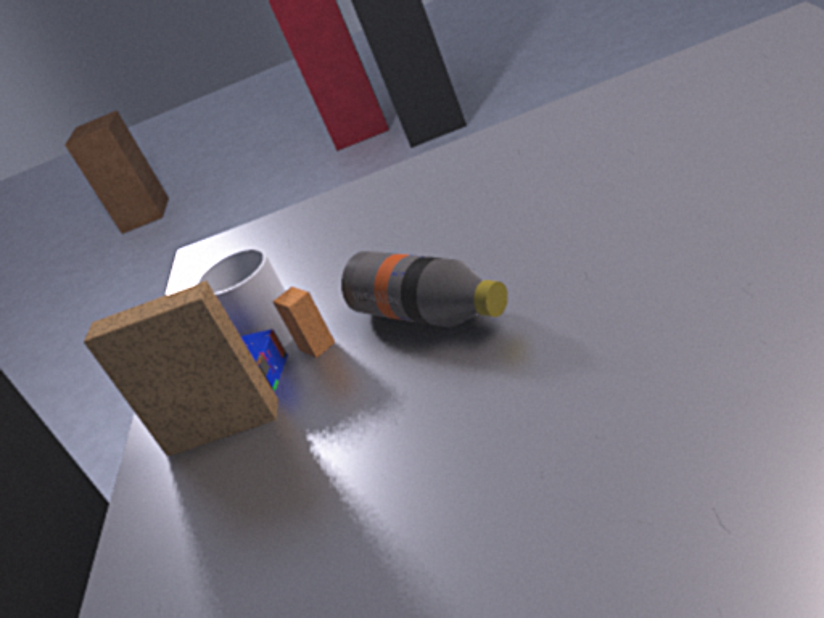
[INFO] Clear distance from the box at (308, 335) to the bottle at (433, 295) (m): 0.027 m
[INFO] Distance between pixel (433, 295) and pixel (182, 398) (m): 0.229 m
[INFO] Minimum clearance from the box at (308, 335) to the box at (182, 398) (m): 0.056 m
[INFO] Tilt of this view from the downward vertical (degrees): 58 degrees
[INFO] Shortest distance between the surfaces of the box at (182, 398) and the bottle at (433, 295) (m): 0.107 m
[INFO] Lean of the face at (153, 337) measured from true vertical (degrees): 0 degrees
